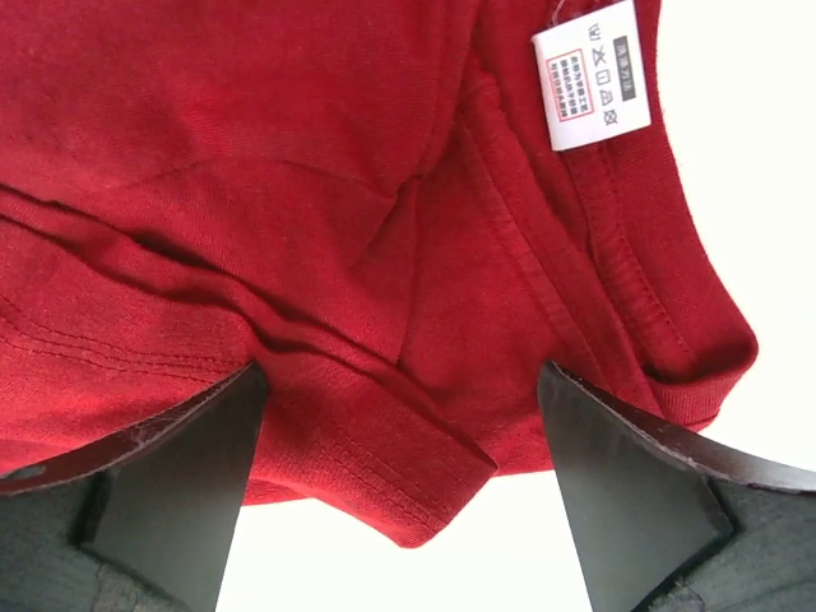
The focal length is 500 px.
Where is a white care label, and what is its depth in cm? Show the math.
Pixel: (590, 60)
Endpoints: (541, 84), (642, 66)
Span in the image = √((642 − 541)² + (84 − 66)²) = 103 px
Actual span ≈ 2.1 cm
Distance = focal length × actual span / span in the image = 500 × 2.1 / 103 = 10.2 cm
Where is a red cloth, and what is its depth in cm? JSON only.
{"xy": [321, 190], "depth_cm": 11.6}
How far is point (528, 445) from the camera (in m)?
0.153
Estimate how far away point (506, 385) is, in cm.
14.6
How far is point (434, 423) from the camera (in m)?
0.142
